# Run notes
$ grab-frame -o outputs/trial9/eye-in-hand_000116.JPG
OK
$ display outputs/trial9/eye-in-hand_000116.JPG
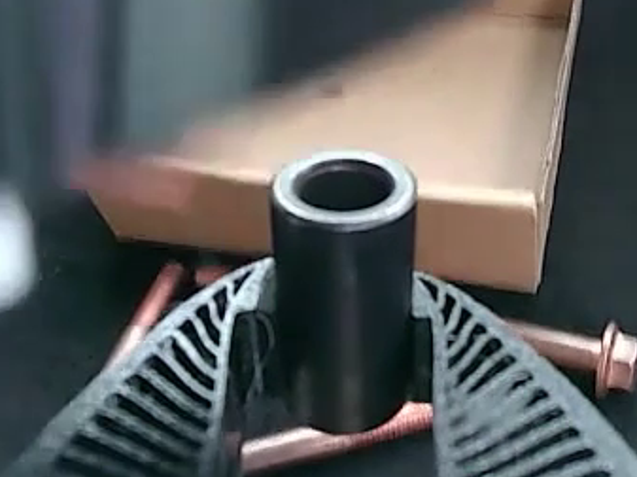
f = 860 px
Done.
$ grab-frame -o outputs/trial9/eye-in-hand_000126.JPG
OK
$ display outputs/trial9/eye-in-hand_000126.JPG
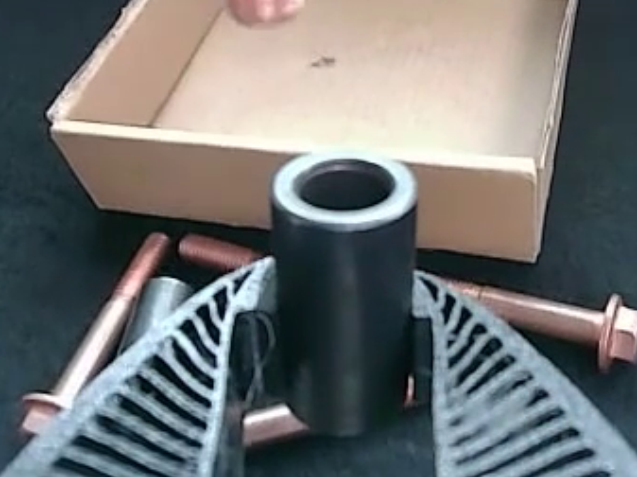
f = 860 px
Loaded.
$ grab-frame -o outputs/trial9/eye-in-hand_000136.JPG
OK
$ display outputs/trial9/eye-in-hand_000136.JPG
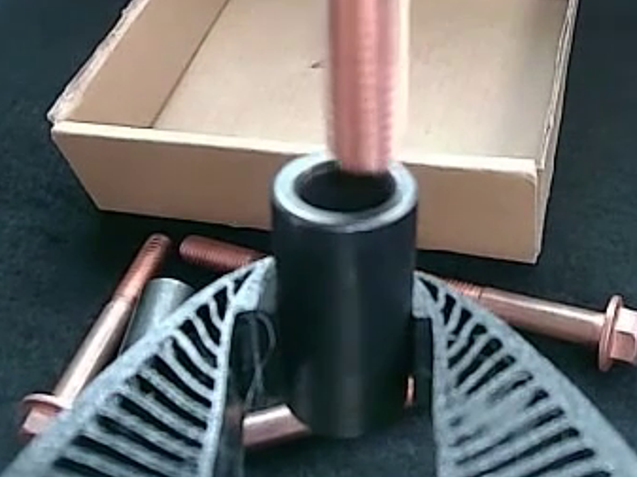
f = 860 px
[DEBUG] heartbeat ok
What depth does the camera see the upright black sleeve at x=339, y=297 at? 4.4 inches
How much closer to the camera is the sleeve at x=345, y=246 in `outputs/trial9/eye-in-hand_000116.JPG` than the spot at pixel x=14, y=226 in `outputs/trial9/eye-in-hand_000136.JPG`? 8.0 inches
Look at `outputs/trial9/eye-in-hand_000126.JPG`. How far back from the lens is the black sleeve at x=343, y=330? 4.7 inches
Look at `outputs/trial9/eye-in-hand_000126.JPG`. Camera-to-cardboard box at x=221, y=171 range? 10.5 inches
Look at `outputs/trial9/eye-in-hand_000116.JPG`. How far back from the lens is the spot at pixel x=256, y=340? 4.7 inches
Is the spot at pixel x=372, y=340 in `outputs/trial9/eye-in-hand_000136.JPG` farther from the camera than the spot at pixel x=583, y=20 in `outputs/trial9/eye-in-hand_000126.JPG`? No
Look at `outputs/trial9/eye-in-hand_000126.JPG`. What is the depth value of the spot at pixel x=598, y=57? 13.0 inches
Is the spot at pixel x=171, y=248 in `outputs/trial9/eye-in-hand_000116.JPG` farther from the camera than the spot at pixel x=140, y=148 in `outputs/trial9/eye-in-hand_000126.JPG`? Yes
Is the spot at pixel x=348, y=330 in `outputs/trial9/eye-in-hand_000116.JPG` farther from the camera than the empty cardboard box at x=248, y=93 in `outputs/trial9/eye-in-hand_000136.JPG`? No
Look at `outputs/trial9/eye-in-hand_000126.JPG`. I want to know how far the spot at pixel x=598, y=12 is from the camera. 13.7 inches
